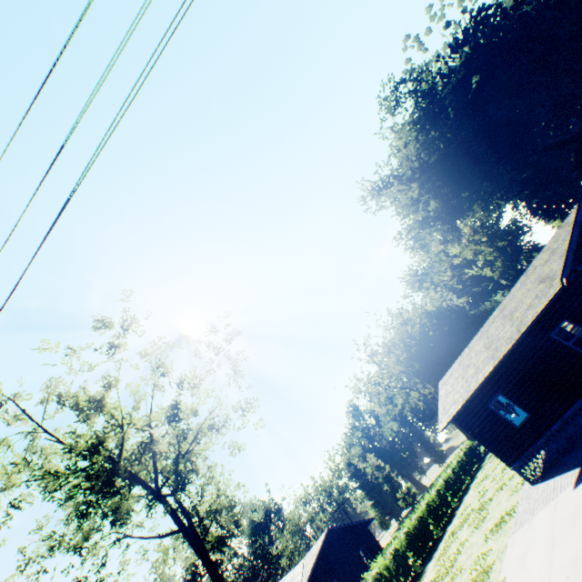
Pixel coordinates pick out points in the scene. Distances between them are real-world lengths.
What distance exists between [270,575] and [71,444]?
9403cm

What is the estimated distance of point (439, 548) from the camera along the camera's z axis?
22000mm

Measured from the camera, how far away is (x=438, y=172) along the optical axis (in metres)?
35.5

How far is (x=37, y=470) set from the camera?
16.0 m

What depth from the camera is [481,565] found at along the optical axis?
1312 centimetres

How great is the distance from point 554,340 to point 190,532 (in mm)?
22586

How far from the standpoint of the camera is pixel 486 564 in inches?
500

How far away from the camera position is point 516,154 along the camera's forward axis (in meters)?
34.2

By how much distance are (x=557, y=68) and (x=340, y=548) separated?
164 ft

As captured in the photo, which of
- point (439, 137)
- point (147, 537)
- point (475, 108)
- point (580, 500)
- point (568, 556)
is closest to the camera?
point (568, 556)

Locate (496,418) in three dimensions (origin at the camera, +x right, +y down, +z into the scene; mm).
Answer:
(11469, 7114, 16203)

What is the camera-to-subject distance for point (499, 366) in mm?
16219

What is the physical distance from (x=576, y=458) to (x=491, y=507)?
8.40 meters

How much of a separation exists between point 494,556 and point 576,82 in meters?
37.8

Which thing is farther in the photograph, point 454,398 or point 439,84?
point 439,84

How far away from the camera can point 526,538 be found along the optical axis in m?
11.3

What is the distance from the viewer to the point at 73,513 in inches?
744

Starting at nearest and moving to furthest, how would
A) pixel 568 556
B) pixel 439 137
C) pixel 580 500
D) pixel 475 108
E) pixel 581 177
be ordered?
pixel 568 556 → pixel 580 500 → pixel 475 108 → pixel 439 137 → pixel 581 177

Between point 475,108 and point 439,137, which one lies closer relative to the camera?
point 475,108

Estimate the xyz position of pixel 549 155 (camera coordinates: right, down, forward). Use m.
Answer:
(34.03, -17.76, 38.28)

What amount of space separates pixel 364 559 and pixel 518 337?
2849 centimetres

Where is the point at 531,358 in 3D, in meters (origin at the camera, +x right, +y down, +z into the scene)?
(12.64, 3.56, 15.30)

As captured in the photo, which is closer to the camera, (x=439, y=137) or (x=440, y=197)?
(x=439, y=137)
